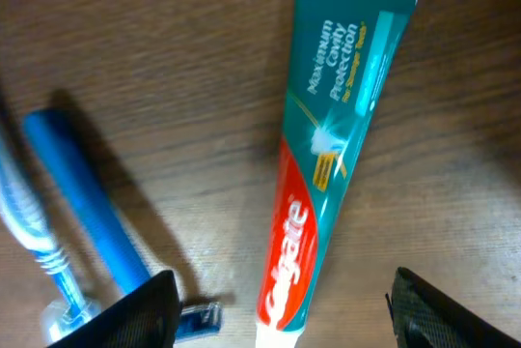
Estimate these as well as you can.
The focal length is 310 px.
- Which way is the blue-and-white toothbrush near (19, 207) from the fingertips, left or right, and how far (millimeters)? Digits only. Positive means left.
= 110
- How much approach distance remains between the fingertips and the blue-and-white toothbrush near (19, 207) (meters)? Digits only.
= 0.038
